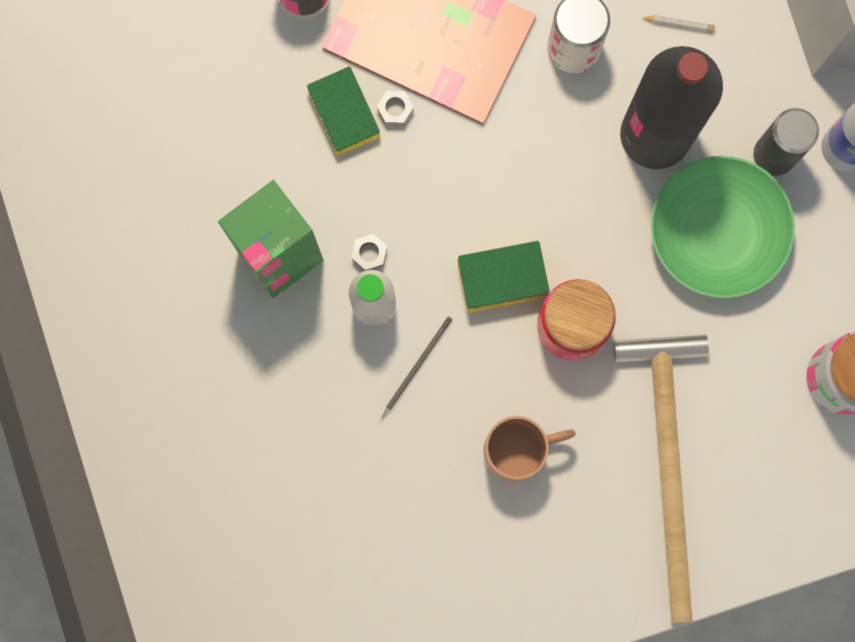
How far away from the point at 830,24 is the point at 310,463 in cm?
79.1

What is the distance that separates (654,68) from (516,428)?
1.532ft

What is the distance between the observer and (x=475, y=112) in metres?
2.178

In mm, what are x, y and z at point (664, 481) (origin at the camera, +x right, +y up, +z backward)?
(278, -189, -2113)

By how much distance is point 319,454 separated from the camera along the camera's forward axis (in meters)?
2.139

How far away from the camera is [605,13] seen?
2079 mm

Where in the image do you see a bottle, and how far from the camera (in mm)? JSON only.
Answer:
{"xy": [372, 298], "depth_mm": 2014}

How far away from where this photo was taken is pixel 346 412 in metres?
2.145

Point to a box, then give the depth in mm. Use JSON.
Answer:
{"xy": [272, 238], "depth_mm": 1957}

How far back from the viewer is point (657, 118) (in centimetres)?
195.9

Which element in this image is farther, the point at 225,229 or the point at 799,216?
the point at 799,216

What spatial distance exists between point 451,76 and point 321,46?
0.162 metres

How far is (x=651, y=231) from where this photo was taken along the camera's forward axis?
2130 millimetres

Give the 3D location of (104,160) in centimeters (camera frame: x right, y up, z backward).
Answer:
(-39.2, 19.4, -218.3)

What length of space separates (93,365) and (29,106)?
12.92 inches

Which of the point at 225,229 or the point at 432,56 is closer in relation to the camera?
the point at 225,229

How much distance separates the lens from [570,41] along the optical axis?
207.6 cm

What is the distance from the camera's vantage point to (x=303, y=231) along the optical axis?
1.958m
